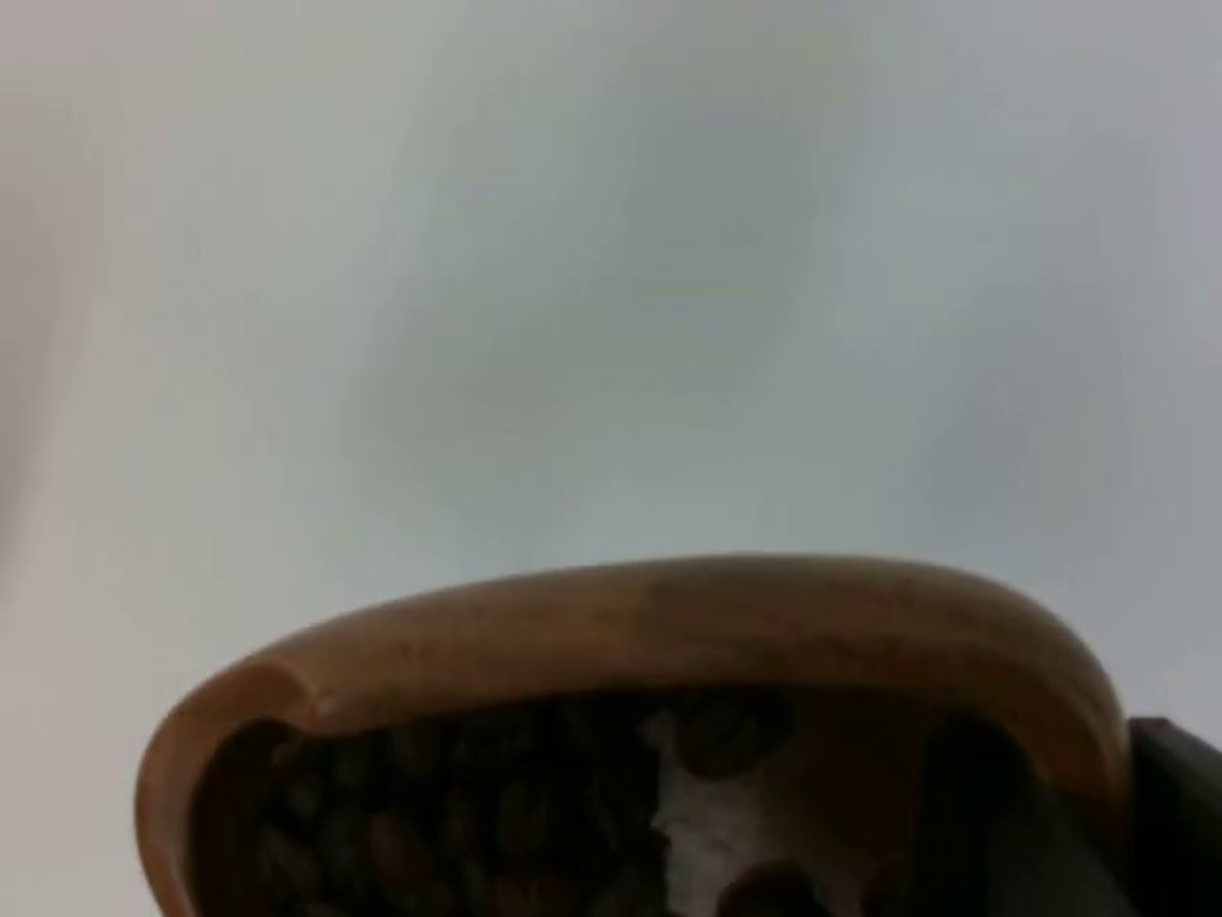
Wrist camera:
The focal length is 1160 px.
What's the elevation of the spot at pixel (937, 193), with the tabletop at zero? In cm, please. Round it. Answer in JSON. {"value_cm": 0}
